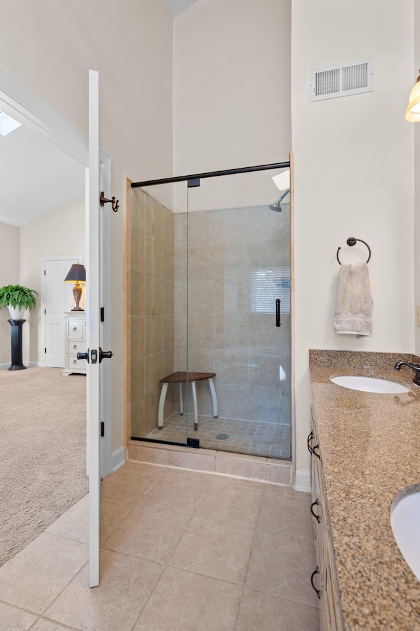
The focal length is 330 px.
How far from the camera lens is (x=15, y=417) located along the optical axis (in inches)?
132

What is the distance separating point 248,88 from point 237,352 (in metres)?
2.41

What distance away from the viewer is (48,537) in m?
1.67

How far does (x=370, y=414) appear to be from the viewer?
43.1 inches

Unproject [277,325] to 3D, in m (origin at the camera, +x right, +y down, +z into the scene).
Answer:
(0.52, 0.07, 2.59)

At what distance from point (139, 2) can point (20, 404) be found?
159 inches

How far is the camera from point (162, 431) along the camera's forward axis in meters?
2.62

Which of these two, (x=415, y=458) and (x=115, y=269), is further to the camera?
(x=115, y=269)

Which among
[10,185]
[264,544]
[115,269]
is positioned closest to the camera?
[264,544]

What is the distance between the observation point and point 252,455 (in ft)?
7.47

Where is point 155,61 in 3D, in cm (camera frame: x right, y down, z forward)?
(-48, -224, 292)

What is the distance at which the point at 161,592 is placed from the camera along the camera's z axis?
133 centimetres

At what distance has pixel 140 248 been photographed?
263cm

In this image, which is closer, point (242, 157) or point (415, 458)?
point (415, 458)

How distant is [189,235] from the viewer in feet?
9.31

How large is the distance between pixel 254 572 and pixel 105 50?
3.09 meters

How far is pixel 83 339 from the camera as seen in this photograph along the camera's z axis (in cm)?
548

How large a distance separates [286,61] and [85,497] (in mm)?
3734

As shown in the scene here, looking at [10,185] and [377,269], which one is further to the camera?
[10,185]

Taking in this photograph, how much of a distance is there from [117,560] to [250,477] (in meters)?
0.99

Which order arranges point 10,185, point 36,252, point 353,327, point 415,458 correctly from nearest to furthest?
point 415,458 → point 353,327 → point 10,185 → point 36,252

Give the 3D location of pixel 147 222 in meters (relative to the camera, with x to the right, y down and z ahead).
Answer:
(-0.51, -0.76, 2.71)

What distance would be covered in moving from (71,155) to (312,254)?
158 cm
